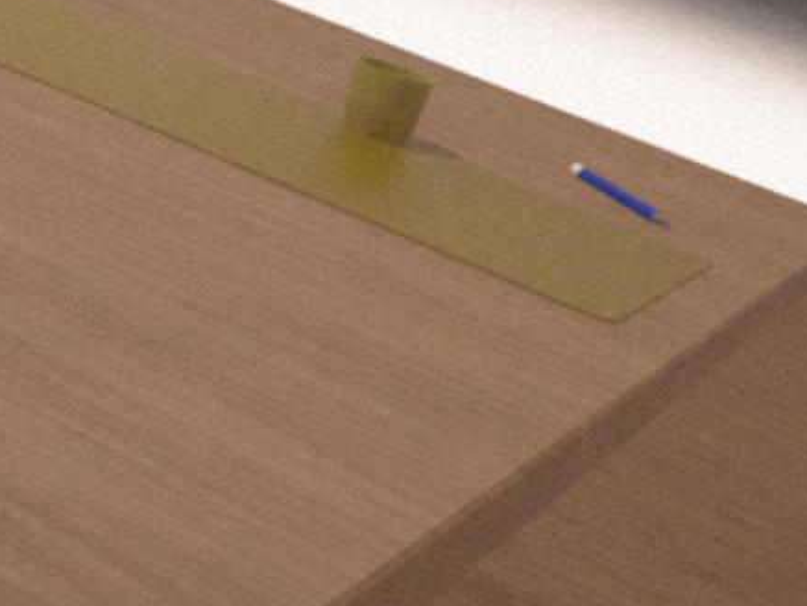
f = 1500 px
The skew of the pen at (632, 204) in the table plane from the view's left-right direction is 62°.
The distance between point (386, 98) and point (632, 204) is 166 millimetres.
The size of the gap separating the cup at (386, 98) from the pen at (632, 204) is 126 millimetres.
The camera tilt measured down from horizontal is 16°.
